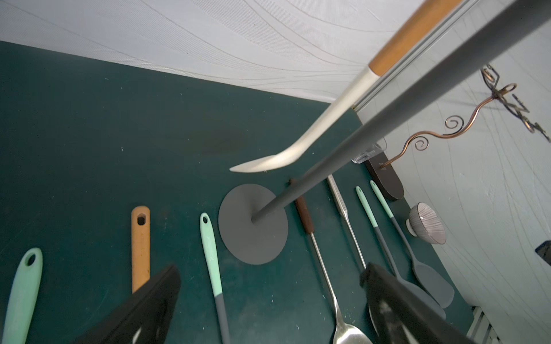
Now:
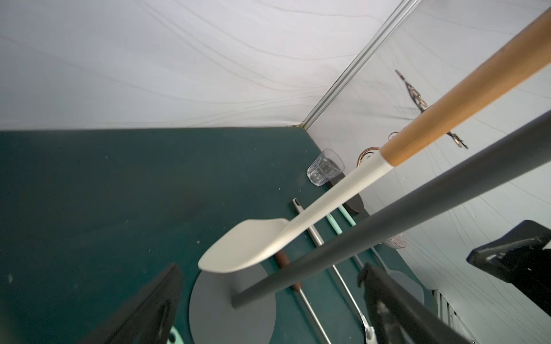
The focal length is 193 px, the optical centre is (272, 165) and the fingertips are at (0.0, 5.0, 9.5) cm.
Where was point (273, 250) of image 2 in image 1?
[282, 158]
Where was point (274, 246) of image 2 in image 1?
[284, 154]
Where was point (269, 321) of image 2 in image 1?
[278, 242]
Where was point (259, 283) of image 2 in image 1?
[271, 202]
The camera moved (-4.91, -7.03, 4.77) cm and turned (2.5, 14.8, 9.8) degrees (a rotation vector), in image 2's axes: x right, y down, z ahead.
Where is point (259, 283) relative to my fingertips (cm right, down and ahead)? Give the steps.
In image 1: (271, 202)
Lens distortion: small
Corrected for the turn = (271, 202) rotated by (-2.5, -14.8, -9.8) degrees = (227, 216)
Parallax in y = 216 - 283 = -67 px
Pixels from centre = 216 - 165 = 51 px
Depth = (focal length * move down - pixels from centre * move ahead) / parallax = (193 * (-7.03) - 51 * 4.77) / (-67) = (-1356.79 - 243.27) / (-67) = -1600.06 / (-67) = 23.9 cm
Right of the camera ≈ -1.5 cm
Down from the camera ≈ 13.7 cm
Offset = (right, down, depth) - fingertips = (-1.5, 13.7, 23.9) - (0.0, 5.0, 9.5) = (-1.5, 8.7, 14.4) cm
Between the fingers? no
